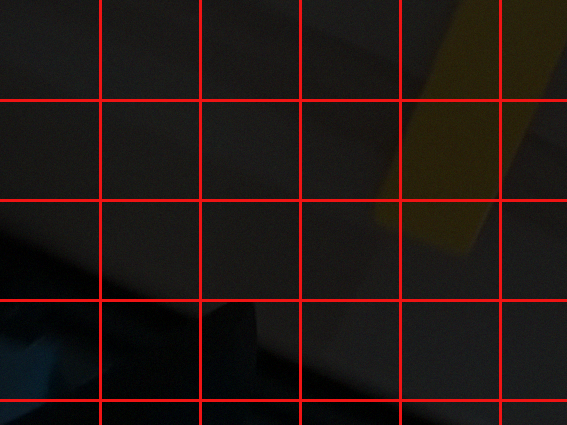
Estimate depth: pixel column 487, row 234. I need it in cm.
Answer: 17.5 centimetres
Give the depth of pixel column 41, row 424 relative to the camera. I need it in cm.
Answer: 6.5 centimetres
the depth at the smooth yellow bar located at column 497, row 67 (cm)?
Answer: 14.8 centimetres
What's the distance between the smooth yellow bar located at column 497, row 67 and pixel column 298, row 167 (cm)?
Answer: 6.4 centimetres
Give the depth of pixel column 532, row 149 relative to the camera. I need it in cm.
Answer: 16.7 centimetres
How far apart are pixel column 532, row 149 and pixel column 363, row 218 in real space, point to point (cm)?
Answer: 5.4 centimetres
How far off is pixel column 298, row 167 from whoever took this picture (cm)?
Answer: 18.1 centimetres
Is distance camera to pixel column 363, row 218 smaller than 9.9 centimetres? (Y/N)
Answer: N
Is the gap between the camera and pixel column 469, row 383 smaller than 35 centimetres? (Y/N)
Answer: Y
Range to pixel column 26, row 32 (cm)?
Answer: 18.5 centimetres
